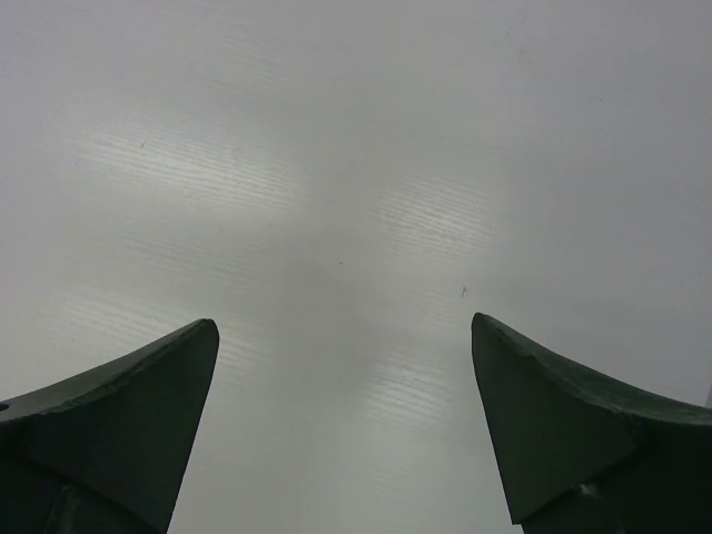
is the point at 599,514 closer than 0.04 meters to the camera no
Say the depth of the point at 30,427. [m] 0.066 meters
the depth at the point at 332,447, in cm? 32.3 centimeters
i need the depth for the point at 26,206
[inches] 12.4 inches
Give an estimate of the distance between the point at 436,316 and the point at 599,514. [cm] 24.4 centimeters
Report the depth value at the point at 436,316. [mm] 315 millimeters
